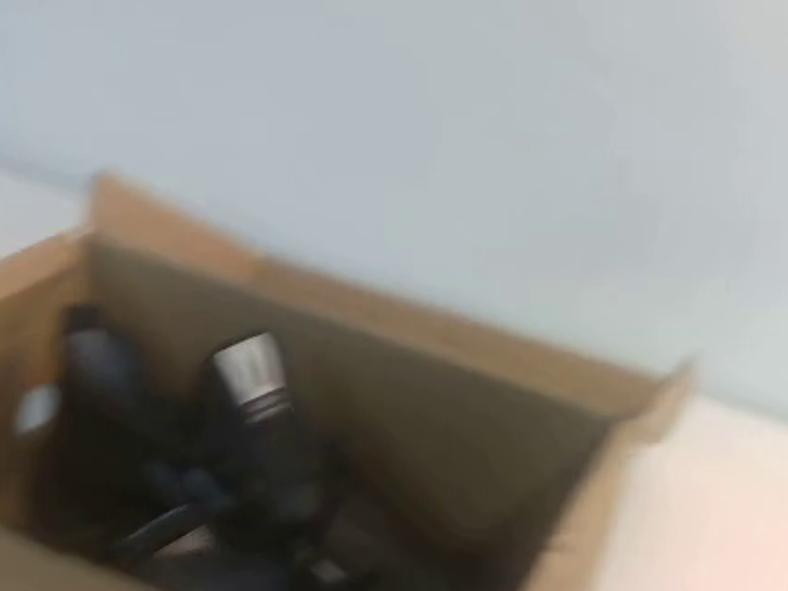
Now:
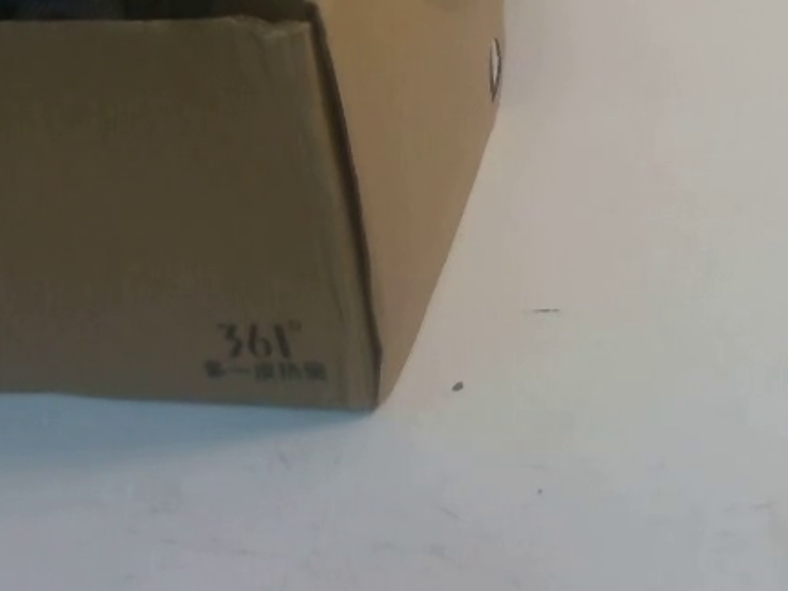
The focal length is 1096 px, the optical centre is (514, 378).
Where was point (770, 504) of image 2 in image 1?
out of view
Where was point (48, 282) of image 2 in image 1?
out of view
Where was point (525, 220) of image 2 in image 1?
out of view
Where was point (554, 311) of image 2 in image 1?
out of view
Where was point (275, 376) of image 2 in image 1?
out of view
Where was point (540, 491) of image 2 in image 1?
out of view
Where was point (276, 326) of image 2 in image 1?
out of view
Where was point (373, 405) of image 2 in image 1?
out of view
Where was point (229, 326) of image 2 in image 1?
out of view
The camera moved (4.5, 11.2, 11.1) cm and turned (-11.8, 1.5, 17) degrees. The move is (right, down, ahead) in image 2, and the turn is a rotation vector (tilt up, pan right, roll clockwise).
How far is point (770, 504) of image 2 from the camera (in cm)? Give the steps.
Match in image 1: out of view, so can't triangulate
Estimated depth ≈ 29.7 cm
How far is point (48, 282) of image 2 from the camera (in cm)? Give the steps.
Match in image 1: out of view, so can't triangulate
Estimated depth ≈ 31.7 cm
